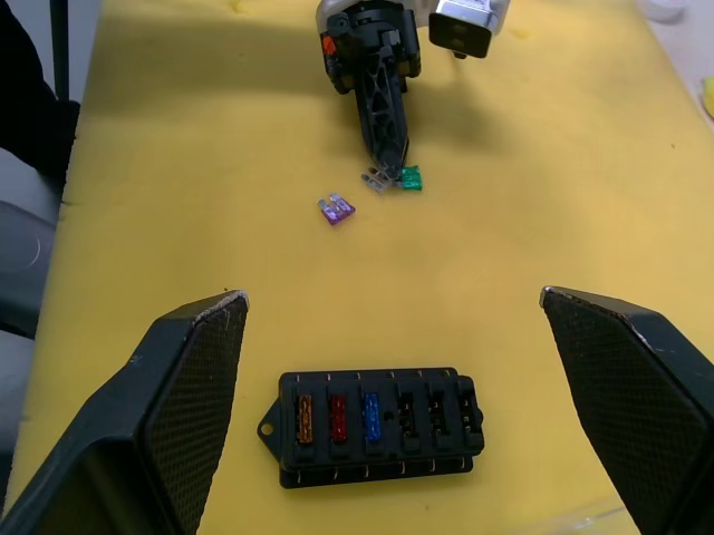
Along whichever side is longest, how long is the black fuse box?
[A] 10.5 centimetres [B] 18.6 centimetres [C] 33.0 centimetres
[A] 10.5 centimetres
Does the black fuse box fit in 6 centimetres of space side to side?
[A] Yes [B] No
[A] Yes
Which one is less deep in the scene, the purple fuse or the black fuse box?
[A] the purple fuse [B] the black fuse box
[B] the black fuse box
